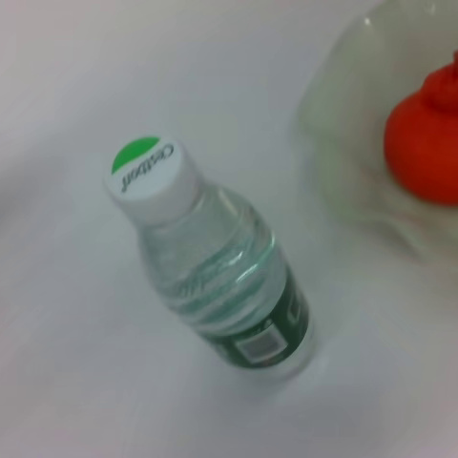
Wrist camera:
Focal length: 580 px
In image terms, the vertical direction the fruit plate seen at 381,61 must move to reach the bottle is down.
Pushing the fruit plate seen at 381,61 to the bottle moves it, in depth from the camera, closer
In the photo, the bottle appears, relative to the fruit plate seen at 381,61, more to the left.
